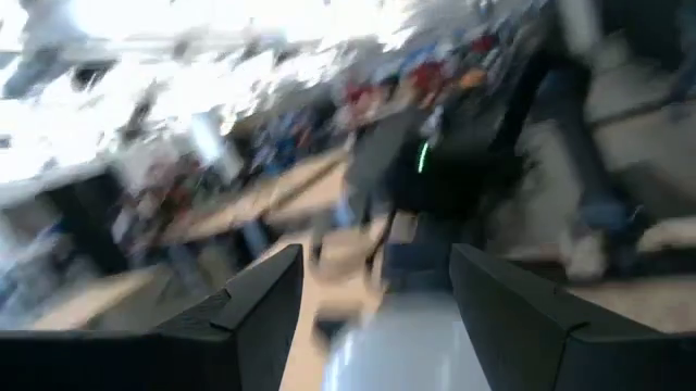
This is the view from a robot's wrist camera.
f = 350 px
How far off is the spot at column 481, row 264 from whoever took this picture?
Looks like 0.09 m.

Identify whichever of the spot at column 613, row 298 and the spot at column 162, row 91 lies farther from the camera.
I'd go with the spot at column 162, row 91.

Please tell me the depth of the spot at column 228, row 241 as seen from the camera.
Around 3.29 m.

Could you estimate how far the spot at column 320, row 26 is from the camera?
Looks like 4.14 m.

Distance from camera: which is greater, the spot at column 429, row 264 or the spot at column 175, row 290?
The farther one is the spot at column 175, row 290.

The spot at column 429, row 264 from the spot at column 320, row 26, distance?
I get 4.43 m.

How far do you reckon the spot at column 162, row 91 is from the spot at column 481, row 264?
It comes to 4.53 m.

